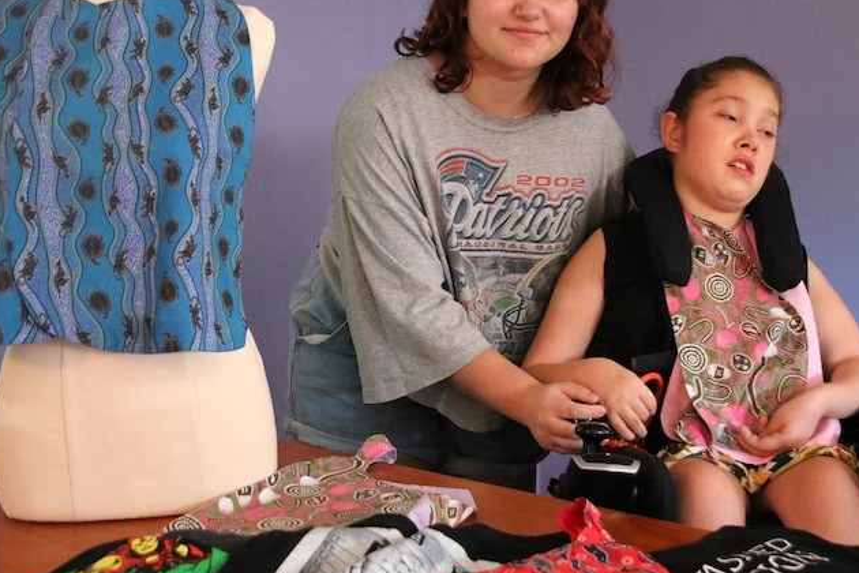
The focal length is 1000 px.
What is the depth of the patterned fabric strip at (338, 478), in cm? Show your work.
Edges: (171, 520), (475, 510)
Real span ≈ 34.4 cm
Apparent span = sqrt((475 - 171)^2 + (520 - 510)^2) = 304 px
Depth = focal length * real span / apparent span = 1000 * 34.4 / 304 = 113.2 cm
